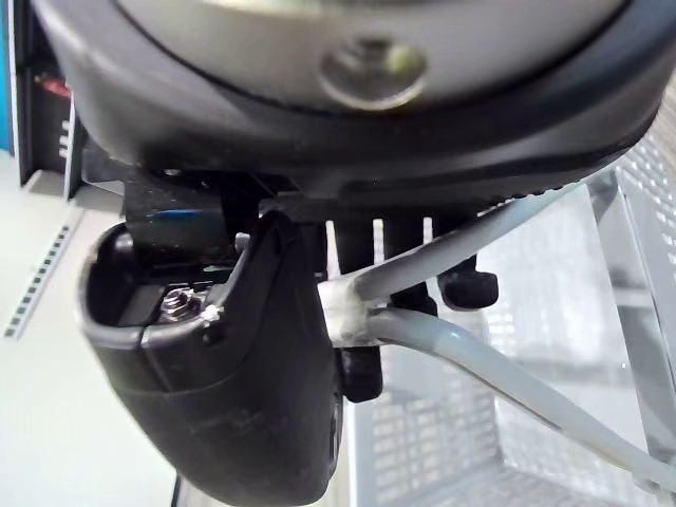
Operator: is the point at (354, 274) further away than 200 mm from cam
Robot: no
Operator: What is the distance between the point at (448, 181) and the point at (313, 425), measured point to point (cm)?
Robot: 6.0 cm
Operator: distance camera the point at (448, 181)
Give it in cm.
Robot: I'd say 6.1 cm.
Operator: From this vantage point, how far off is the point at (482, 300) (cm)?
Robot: Its depth is about 12.2 cm.
